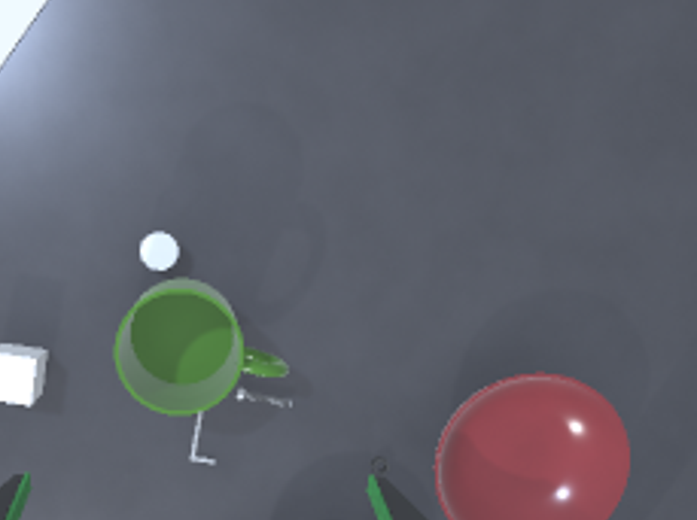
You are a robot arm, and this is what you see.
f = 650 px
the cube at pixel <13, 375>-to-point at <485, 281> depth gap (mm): 116
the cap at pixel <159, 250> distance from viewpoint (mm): 465
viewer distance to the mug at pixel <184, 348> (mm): 491
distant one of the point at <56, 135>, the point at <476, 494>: point at <476, 494>
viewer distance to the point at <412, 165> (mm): 529
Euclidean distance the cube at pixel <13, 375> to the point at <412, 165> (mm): 340
